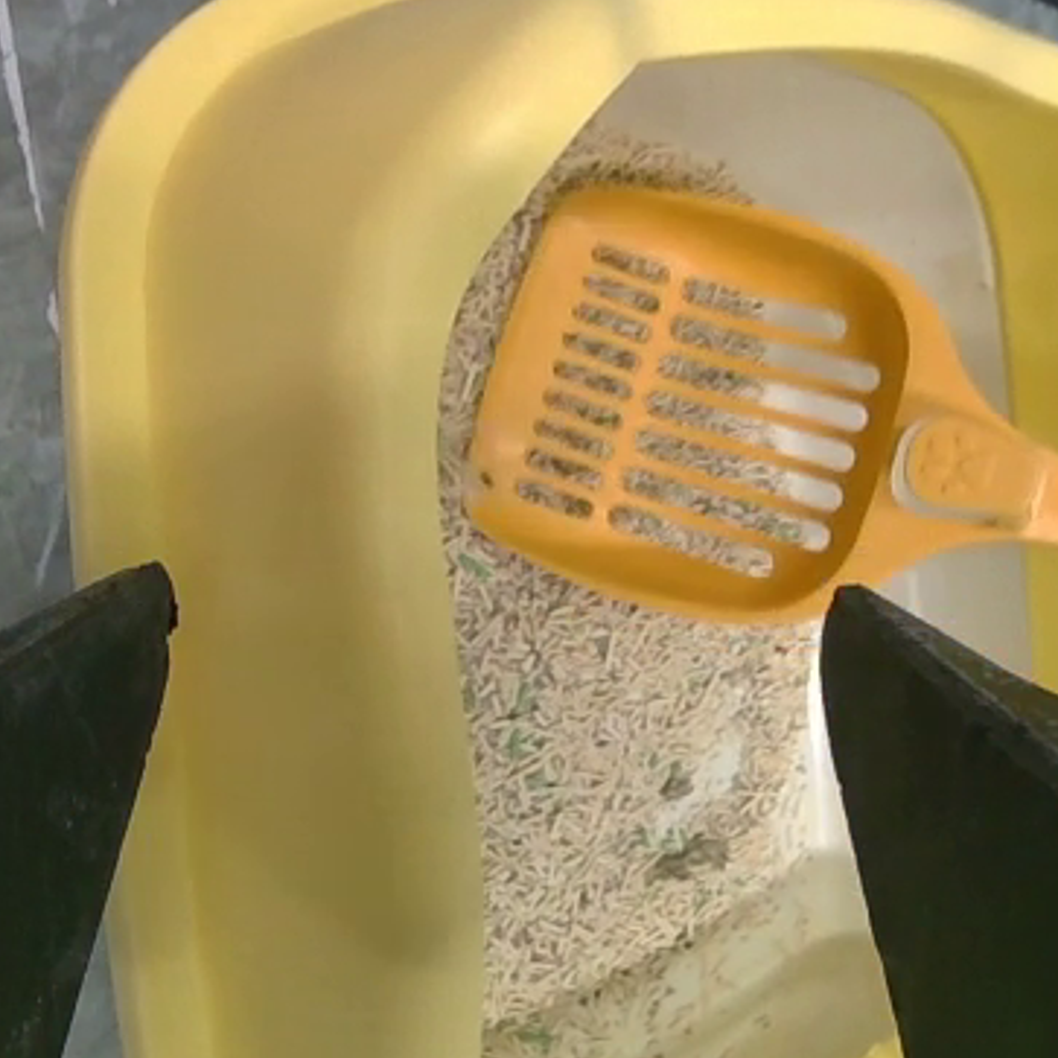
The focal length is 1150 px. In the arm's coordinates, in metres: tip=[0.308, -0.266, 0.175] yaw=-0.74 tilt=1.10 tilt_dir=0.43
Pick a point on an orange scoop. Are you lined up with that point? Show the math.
Orange scoop: at (733, 418)
Where the gripper would land if lowered straight down: (435, 599)
Gap right in the image ≈ 0.132 m
Gap up in the image ≈ 0.044 m
Image right, in the arm's axes = (cos(yaw), sin(yaw)) = (cos(-0.74), sin(-0.74)) = (0.738, -0.674)
Image up, in the arm's axes = (-sin(yaw), cos(yaw)) = (0.674, 0.738)
Move = gap right × image right + gap up × image up = 0.132 × (0.738, -0.674) + 0.044 × (0.674, 0.738) = (0.127, -0.056) m
Goal = tip + move = (0.308, -0.266) + (0.127, -0.056) = (0.435, -0.322) m
Distance to move = √(0.127² + (-0.056)²) = 0.139 m
Lined up (within 0.02 m)? 0.139 ≥ 0.02, so no
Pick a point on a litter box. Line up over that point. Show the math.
Litter box: at (304, 170)
Where the gripper would land if lowered straight down: (435, 599)
Gap right in the image ≈ -0.015 m
Gap up in the image ≈ 0.064 m
Image right, in the arm's axes = (cos(yaw), sin(yaw)) = (cos(-0.74), sin(-0.74)) = (0.738, -0.674)
Image up, in the arm's axes = (-sin(yaw), cos(yaw)) = (0.674, 0.738)
Move = gap right × image right + gap up × image up = -0.015 × (0.738, -0.674) + 0.064 × (0.674, 0.738) = (0.032, 0.057) m
Goal = tip + move = (0.308, -0.266) + (0.032, 0.057) = (0.340, -0.209) m
Distance to move = √(0.032² + 0.057²) = 0.065 m
Already lined up (within 0.02 m)? 0.065 ≥ 0.02, so no
